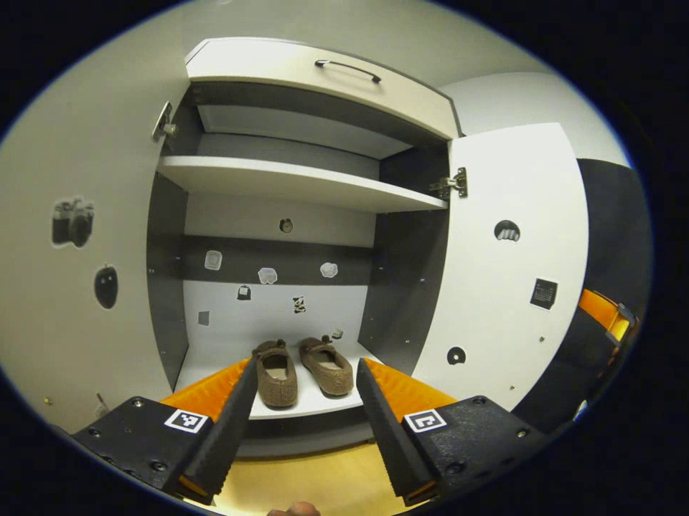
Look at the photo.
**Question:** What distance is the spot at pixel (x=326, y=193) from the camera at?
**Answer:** 38.5cm

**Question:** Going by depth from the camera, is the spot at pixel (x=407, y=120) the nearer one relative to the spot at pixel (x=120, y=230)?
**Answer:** No

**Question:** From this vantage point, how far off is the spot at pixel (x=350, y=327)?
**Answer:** 64.8cm

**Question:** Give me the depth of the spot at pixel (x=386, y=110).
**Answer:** 29.3cm

